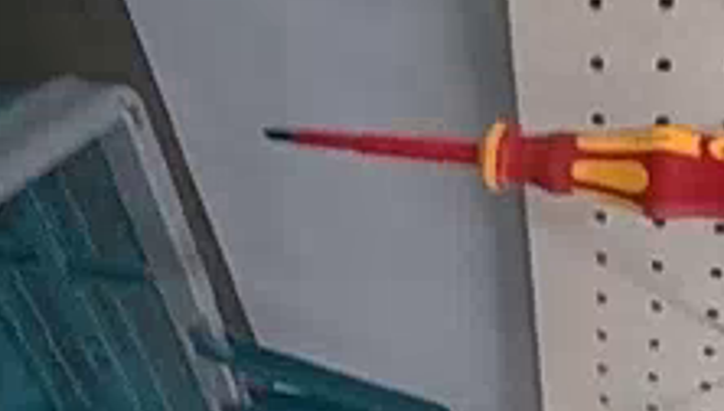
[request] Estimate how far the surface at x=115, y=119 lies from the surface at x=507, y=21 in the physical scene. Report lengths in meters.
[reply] I get 0.192m.
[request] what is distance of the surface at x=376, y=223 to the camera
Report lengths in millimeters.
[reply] It's 473mm away.
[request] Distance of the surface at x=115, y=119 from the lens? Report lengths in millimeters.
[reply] It's roughly 262mm from the lens.
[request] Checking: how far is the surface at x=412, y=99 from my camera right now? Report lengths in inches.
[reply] About 15.8in.
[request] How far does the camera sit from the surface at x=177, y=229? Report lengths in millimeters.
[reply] Its depth is about 294mm.
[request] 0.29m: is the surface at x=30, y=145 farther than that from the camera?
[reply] no
